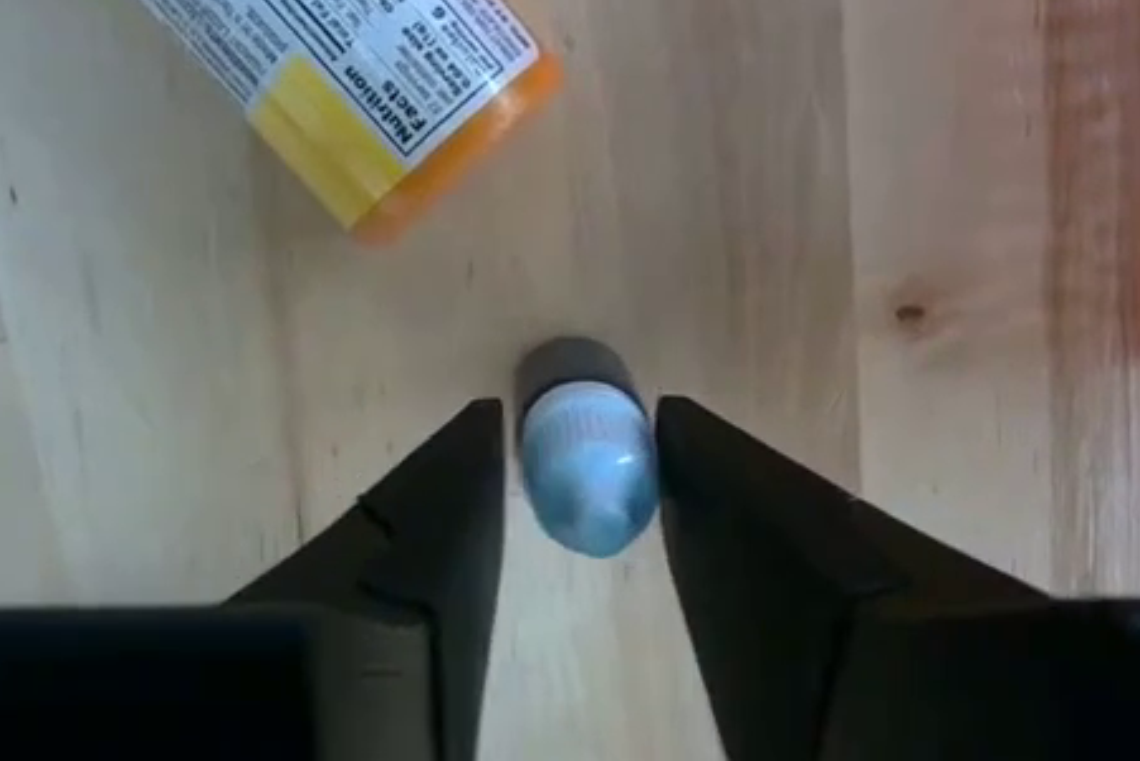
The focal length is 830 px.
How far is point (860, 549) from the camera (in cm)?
6.6
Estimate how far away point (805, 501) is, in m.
0.07
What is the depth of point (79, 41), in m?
0.12
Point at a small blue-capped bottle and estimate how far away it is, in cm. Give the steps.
Position in the image: (587, 456)
Endpoints: (522, 457), (652, 437)
Apparent span = √((652 − 522)² + (457 − 437)²) = 132 px
Actual span ≈ 1.6 cm
Distance = focal length × actual span / apparent span = 830 × 1.6 / 132 = 10.1 cm
